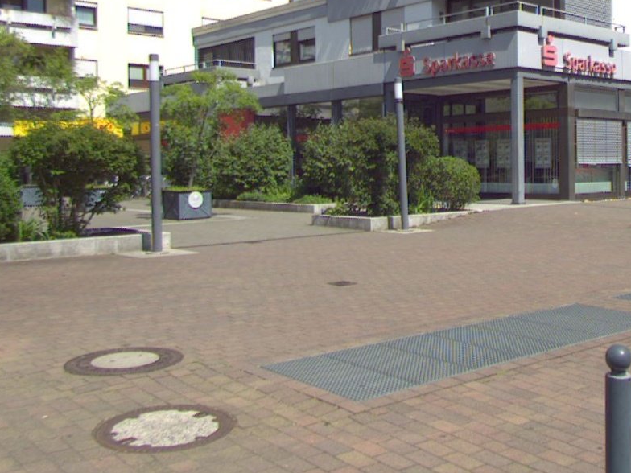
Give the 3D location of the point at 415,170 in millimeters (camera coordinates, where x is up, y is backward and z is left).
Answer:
(1422, -17719, -2253)

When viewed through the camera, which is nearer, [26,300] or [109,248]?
[26,300]

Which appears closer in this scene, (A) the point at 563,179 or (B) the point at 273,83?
(A) the point at 563,179

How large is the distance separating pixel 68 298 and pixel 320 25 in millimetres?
22601

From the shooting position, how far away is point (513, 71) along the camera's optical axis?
2007 cm

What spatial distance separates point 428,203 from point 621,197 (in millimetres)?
8104

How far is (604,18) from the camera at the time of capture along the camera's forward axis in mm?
22220

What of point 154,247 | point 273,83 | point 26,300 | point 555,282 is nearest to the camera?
point 26,300

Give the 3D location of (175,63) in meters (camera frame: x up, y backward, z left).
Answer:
(8.69, -41.90, 7.14)

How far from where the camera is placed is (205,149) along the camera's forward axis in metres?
26.9

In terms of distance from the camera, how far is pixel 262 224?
18.4 m

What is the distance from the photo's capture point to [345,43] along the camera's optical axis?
28.3 meters

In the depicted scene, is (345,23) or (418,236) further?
(345,23)

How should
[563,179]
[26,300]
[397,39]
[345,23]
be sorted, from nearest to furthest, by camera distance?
[26,300] → [563,179] → [397,39] → [345,23]

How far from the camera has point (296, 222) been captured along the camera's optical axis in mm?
18961

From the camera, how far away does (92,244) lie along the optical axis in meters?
12.9

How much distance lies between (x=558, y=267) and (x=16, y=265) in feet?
24.0

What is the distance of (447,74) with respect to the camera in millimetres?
21865

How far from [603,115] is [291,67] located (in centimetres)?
1085

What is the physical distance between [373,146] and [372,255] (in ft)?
19.2

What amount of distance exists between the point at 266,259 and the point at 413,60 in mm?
13040

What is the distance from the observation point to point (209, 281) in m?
9.24

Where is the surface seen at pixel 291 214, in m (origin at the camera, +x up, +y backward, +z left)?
(0.60, -22.33, 0.62)
